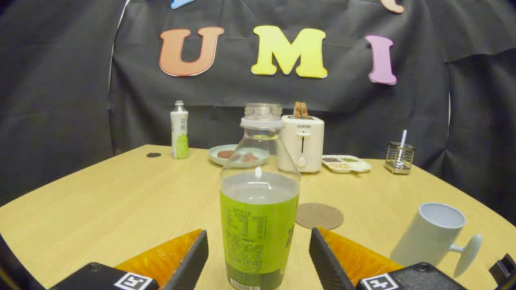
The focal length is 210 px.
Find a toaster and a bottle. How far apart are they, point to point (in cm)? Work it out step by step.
Toaster: pixel (301, 132), depth ≈ 53.5 cm
Bottle: pixel (258, 187), depth ≈ 12.1 cm
Difference across the image ≈ 12.9 cm
Depth difference = 53.5 − 12.1 = 41.4 cm
Total distance = √(difference across the image² + depth difference²) = √(12.9² + 41.4²) = 43.4 cm
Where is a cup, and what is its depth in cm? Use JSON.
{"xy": [430, 222], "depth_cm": 14.8}
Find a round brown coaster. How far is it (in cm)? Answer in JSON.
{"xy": [318, 214], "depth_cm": 32.9}
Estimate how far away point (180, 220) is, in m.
0.29
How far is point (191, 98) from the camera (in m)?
0.82
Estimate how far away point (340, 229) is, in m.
0.28
